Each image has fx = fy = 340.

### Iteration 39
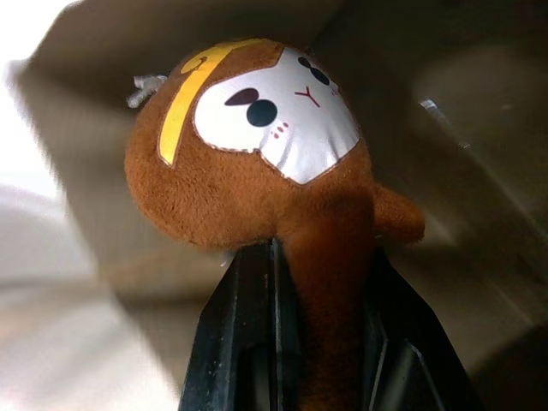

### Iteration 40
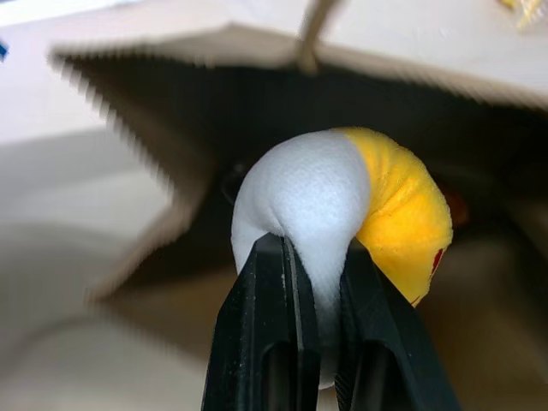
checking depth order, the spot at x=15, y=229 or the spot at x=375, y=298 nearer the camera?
spot at x=375, y=298
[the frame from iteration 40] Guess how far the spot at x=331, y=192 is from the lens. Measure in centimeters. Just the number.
7.5
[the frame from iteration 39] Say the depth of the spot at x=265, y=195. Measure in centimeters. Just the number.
7.9
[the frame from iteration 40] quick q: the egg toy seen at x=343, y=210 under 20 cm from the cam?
Yes.
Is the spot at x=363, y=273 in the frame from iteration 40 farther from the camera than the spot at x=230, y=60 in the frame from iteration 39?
No.
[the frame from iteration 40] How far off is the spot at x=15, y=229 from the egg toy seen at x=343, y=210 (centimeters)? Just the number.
24.5
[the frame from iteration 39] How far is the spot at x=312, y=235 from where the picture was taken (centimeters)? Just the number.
7.3
